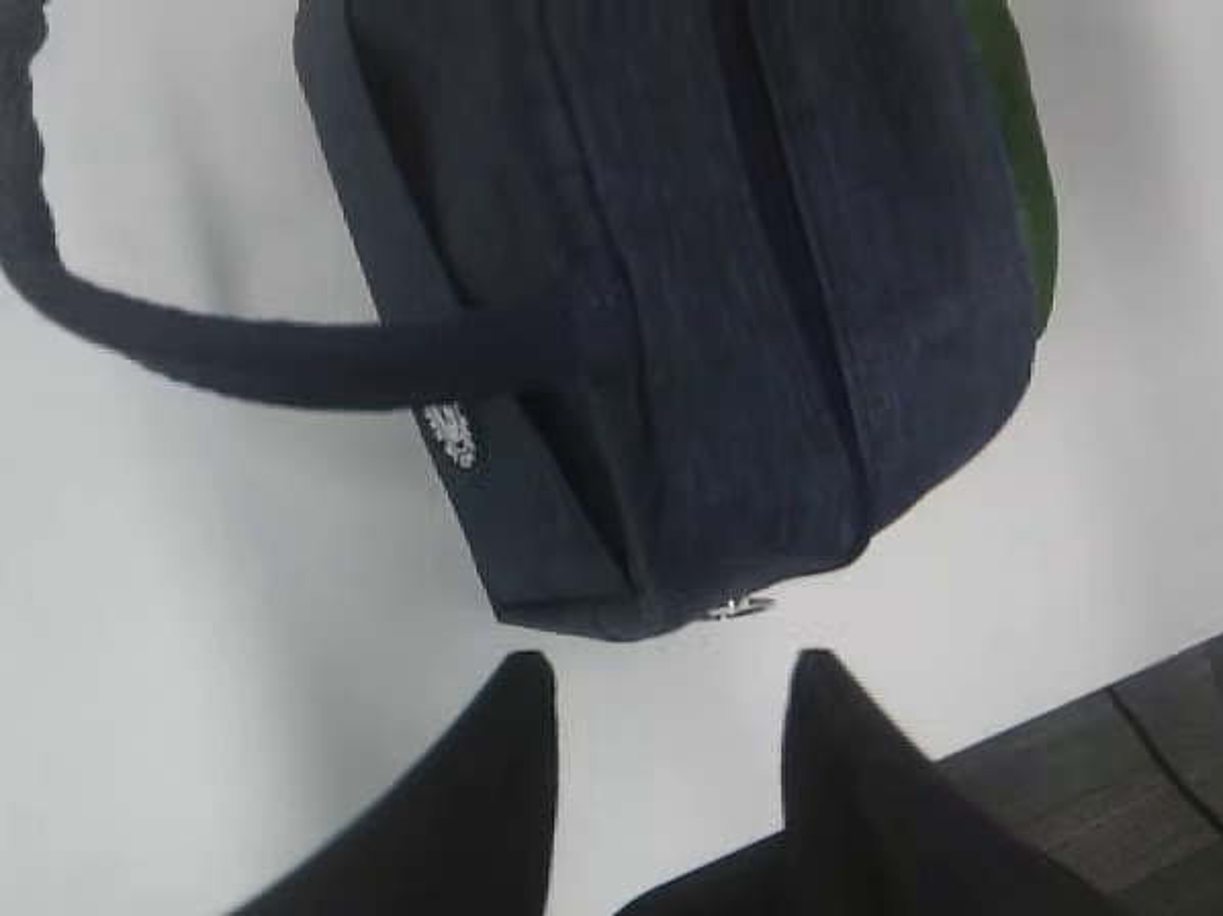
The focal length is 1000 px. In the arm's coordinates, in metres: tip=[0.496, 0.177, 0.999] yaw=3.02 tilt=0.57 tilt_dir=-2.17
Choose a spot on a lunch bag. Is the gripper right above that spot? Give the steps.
Lunch bag: at (675, 287)
Going straight down, the gripper lands at: (462, 643)
Gap right in the image ~ 0.018 m
Gap up in the image ~ 0.076 m
Image right, in the arm's axes = (cos(yaw), sin(yaw)) = (cos(3.02), sin(3.02)) = (-0.993, 0.121)
Image up, in the arm's axes = (-sin(yaw), cos(yaw)) = (-0.121, -0.993)
Move = gap right * image right + gap up * image up = 0.018 * (-0.993, 0.121) + 0.076 * (-0.121, -0.993) = (-0.027, -0.073) m
Target = tip + move = (0.496, 0.177) + (-0.027, -0.073) = (0.469, 0.104) m
Distance to move = sqrt((-0.027)**2 + (-0.073)**2) = 0.078 m
Lined up (within 0.02 m)? 0.078 >= 0.02, so no
